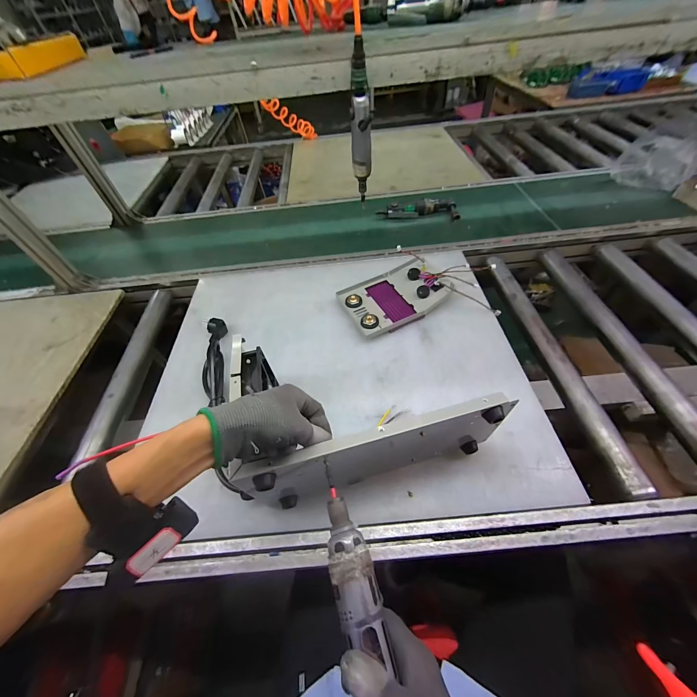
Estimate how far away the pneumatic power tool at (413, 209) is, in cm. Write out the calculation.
Edges: (375, 213), (459, 214)
Physical span across the line of sight ≈ 25.5 cm
Span in the image = √((459 - 375)² + (214 - 213)²) = 84 px
Focal length ≈ 290 px
Distance = focal length × physical span / span in the image = 290 × 25.5 / 84 = 88.0 cm
